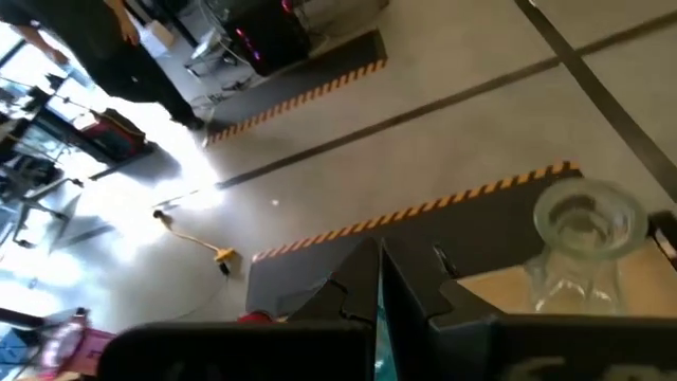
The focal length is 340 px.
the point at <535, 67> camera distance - 67 inches.
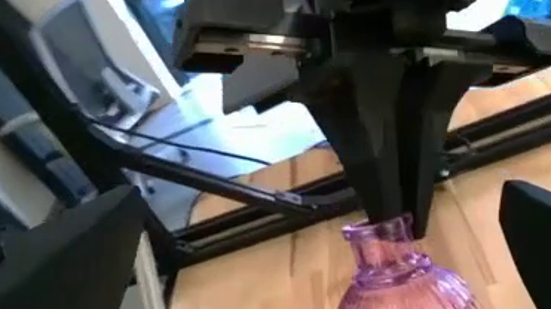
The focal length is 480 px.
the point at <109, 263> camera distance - 4 inches.
